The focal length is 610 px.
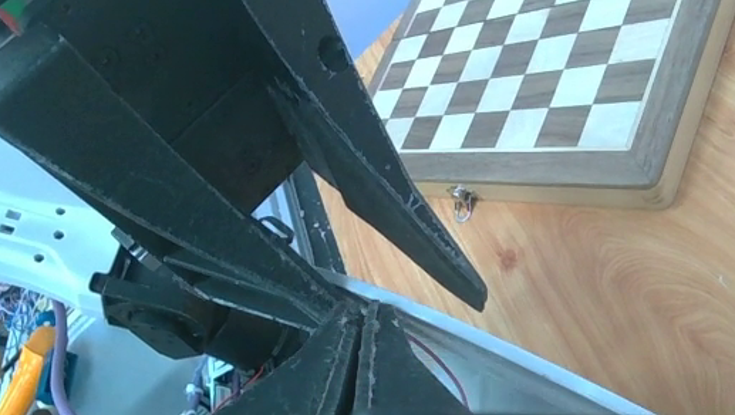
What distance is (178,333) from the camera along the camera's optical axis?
40.2 centimetres

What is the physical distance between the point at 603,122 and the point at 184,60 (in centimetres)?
27.3

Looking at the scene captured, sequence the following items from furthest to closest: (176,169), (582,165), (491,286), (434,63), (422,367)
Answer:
1. (434,63)
2. (491,286)
3. (582,165)
4. (176,169)
5. (422,367)

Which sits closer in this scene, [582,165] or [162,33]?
[162,33]

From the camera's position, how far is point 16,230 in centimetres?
38.9

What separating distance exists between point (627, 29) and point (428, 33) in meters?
0.192

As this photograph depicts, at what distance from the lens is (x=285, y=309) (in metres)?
0.187

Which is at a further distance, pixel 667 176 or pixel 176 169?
pixel 667 176

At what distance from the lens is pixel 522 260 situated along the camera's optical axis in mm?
375

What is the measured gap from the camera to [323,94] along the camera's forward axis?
154mm

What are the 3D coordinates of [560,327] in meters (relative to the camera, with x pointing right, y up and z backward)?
(0.108, -0.067, -0.334)

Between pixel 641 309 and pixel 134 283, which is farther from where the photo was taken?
pixel 134 283

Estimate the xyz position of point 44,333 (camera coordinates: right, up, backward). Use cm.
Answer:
(-39.8, -15.6, -75.2)

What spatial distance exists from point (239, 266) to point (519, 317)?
246mm

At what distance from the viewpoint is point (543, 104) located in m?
0.396

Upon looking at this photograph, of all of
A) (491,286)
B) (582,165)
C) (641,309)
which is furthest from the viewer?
(491,286)

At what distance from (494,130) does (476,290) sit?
0.261 metres

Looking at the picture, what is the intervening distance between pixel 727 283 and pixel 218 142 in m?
0.249

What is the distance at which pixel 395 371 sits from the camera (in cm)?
9.6

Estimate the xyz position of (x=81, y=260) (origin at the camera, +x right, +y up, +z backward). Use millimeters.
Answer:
(-183, -35, -393)

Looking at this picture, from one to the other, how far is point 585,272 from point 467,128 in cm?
14.2

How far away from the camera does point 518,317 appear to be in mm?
356

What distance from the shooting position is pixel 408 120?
1.602 ft
